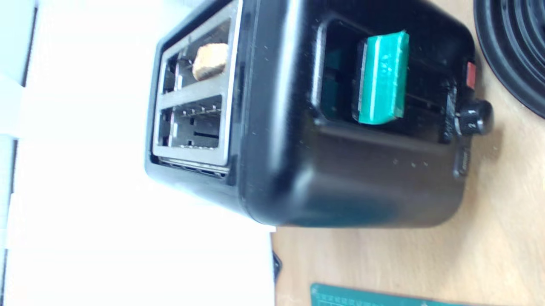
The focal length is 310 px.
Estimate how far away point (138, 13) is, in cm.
45.7
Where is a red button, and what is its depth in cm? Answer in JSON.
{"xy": [471, 75], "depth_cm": 29.3}
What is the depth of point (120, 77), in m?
0.43
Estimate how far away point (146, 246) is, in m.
0.42
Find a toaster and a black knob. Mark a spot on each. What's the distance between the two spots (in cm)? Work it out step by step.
Toaster: pixel (340, 170), depth ~ 20.1 cm
Black knob: pixel (474, 117), depth ~ 27.6 cm
Gap across the image ~ 14.0 cm
Depth gap = 27.6 - 20.1 = 7.5 cm
Distance = sqrt(gap across the image**2 + depth gap**2) = sqrt(14.0**2 + 7.5**2) = 15.9 cm
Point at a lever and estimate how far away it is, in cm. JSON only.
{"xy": [380, 78], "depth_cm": 19.2}
